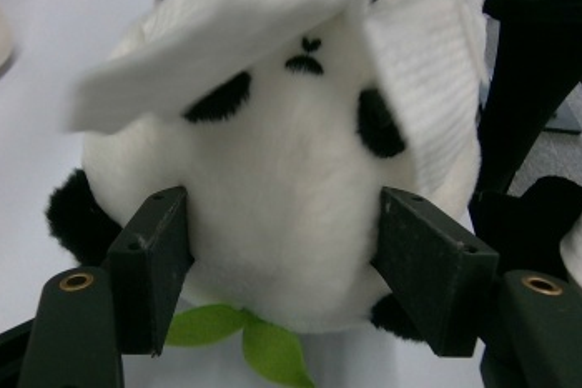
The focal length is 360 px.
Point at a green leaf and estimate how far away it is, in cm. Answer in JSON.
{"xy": [200, 325], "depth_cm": 11.9}
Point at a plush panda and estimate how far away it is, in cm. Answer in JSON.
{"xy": [281, 100], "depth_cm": 10.1}
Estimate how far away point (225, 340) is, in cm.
15.0
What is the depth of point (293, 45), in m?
0.09
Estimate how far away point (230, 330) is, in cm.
12.3
